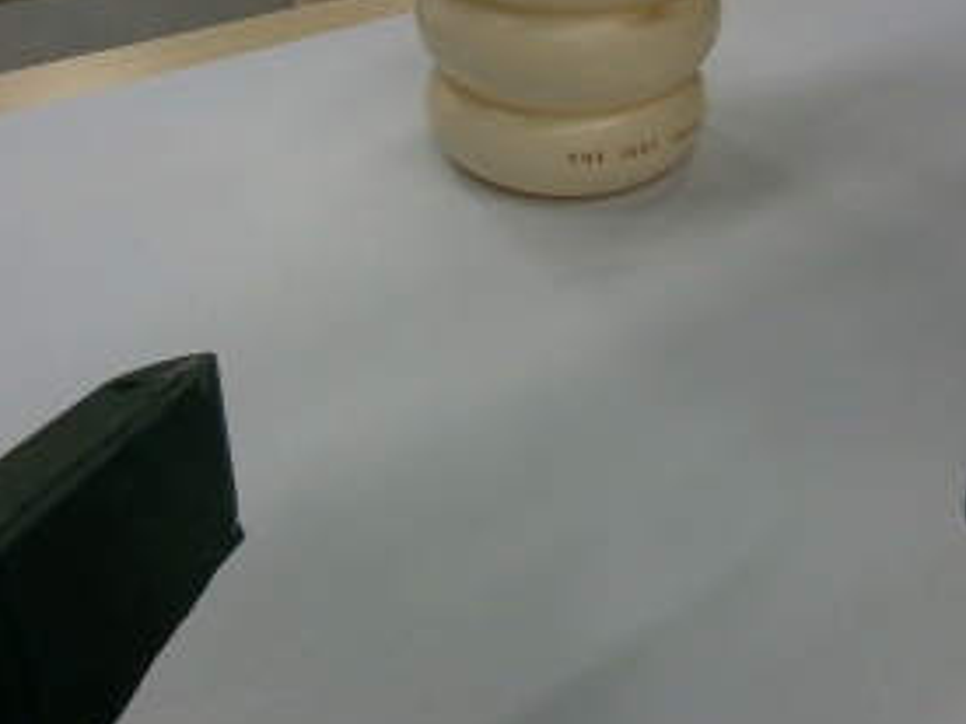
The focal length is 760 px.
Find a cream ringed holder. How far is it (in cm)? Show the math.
Position in the image: (572, 57)
Edges: (428, 50), (708, 50)
Span in the image = 708 - 428 = 280 px
Physical span ≈ 9.1 cm
Distance from the camera = focal length × physical span / span in the image = 760 × 9.1 / 280 = 24.7 cm
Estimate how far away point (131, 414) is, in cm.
7.1
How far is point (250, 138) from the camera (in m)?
0.298
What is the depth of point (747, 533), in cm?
17.4
